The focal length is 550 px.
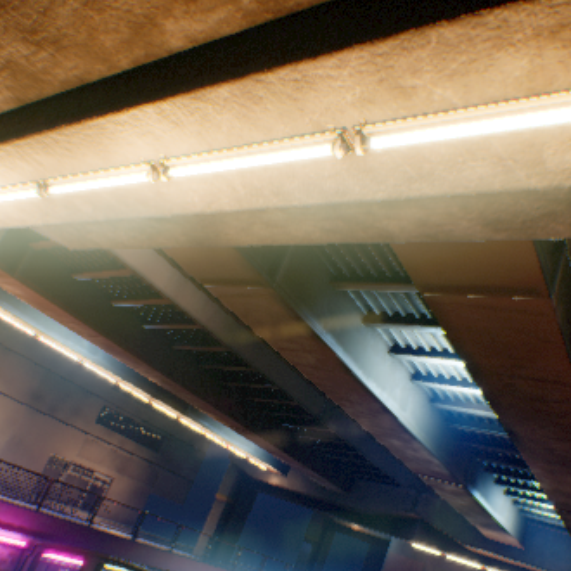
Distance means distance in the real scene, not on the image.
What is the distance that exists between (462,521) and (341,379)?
20.8 metres

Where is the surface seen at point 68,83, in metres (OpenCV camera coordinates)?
(-2.46, -2.22, 6.85)

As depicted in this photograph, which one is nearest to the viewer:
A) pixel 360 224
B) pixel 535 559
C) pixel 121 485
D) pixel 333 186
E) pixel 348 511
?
pixel 333 186

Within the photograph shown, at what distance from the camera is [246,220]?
7894 millimetres

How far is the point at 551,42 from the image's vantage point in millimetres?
3466

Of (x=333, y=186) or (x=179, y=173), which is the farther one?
(x=179, y=173)

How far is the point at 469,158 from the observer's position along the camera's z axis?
14.6 feet

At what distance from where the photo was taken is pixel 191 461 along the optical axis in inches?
2062

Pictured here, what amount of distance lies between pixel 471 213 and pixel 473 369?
6.10 m

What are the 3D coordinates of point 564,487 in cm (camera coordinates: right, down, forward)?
(848, 610, 1572)

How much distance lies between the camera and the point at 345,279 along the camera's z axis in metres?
13.0

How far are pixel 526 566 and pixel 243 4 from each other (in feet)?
105

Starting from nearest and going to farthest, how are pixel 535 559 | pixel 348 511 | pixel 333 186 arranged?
pixel 333 186 → pixel 535 559 → pixel 348 511

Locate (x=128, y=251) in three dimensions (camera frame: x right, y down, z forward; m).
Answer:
(-4.91, -0.94, 18.05)

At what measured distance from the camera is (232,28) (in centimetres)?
521

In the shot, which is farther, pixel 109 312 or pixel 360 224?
pixel 109 312

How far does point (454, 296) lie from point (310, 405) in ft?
57.3

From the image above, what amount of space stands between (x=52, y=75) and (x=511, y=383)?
9.45m

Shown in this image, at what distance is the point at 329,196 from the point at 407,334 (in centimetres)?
972

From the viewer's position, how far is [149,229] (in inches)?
368

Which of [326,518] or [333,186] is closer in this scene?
[333,186]

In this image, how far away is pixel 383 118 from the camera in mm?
4480

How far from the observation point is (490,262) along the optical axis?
26.0ft
